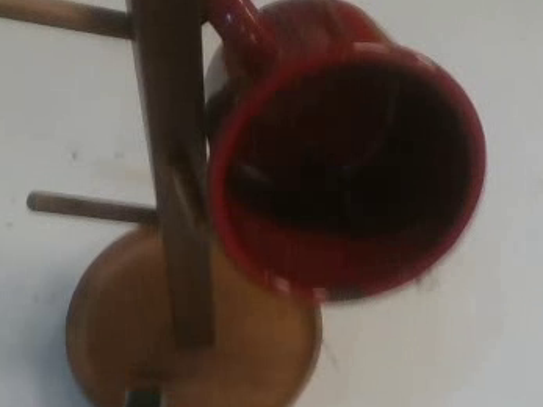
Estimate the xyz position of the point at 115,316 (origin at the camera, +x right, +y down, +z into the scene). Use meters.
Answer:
(-0.091, 0.066, 0.546)

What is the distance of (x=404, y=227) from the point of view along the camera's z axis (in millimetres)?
369

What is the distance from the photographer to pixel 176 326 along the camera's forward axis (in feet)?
1.701

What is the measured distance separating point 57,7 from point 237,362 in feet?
0.907

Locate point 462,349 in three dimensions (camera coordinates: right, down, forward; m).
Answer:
(0.112, 0.087, 0.566)

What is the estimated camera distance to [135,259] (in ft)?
1.857

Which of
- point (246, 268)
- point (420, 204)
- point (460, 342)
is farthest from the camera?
point (460, 342)

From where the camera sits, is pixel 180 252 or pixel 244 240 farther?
pixel 180 252

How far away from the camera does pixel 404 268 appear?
13.61 inches

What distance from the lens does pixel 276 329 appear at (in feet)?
1.812

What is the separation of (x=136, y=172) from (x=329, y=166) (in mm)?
240

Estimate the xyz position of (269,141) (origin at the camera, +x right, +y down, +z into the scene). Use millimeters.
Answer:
(-1, -27, 408)

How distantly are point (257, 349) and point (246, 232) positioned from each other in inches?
7.91

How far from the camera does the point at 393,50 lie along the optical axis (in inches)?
12.48

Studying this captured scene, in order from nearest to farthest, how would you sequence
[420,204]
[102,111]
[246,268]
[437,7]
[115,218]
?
1. [246,268]
2. [420,204]
3. [115,218]
4. [102,111]
5. [437,7]

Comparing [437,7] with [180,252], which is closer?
[180,252]

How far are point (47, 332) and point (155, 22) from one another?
29.1 cm

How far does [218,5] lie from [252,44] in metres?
0.018

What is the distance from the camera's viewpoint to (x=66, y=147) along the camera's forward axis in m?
0.636

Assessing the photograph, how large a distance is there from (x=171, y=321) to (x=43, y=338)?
3.14 inches

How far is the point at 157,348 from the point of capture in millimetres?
540

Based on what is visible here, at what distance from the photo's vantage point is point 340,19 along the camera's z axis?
1.106 ft

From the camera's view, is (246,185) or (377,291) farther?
(246,185)
